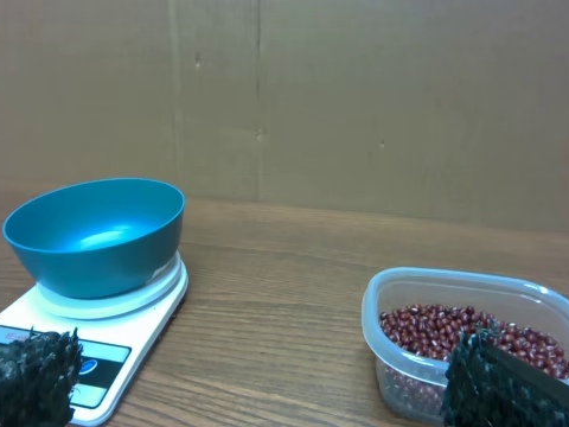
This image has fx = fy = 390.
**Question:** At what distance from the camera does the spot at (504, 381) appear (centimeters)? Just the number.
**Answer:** 7.7

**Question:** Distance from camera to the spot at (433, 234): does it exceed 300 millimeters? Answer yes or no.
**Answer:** Yes.

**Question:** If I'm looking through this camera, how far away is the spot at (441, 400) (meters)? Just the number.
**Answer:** 0.257

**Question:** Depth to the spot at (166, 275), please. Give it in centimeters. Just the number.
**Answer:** 37.6

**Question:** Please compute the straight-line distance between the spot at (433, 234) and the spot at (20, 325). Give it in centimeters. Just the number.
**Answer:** 50.6

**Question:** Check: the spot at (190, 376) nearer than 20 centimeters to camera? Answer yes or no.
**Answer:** No.

